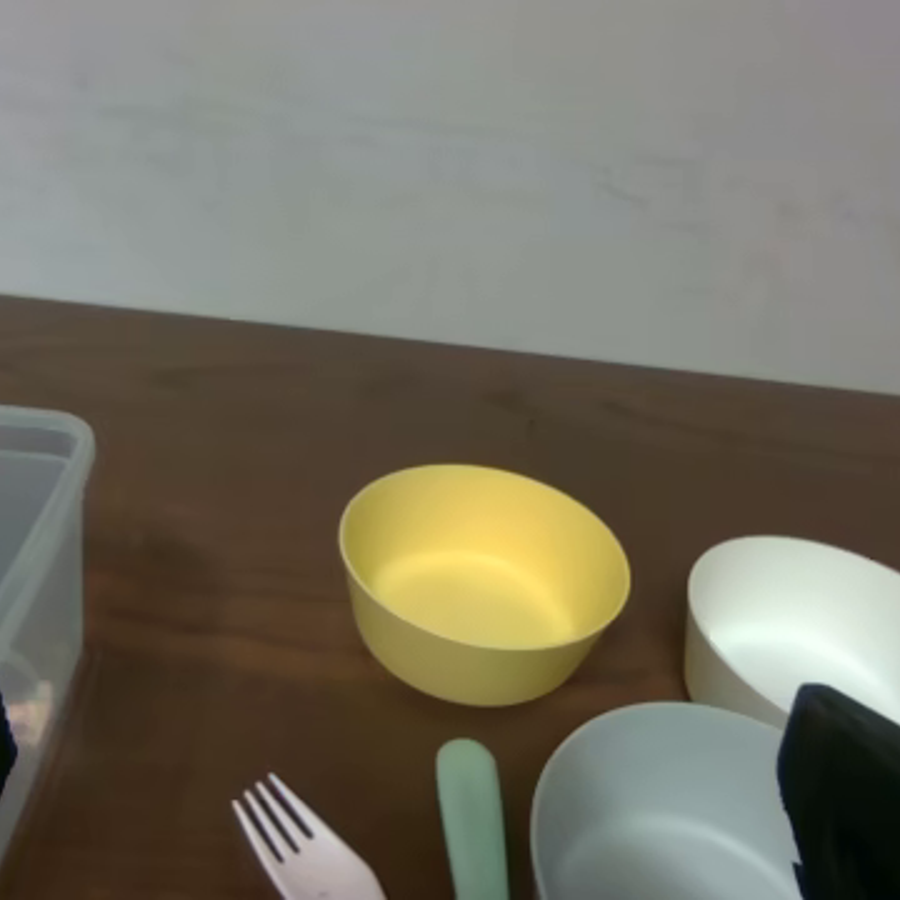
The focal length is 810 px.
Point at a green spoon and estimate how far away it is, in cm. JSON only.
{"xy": [466, 763], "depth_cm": 29.1}
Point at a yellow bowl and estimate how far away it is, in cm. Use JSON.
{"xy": [486, 566], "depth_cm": 39.1}
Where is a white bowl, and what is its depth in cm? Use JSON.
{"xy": [808, 613], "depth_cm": 36.3}
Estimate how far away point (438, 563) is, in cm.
38.9
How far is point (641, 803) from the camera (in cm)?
28.0
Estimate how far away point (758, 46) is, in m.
0.507
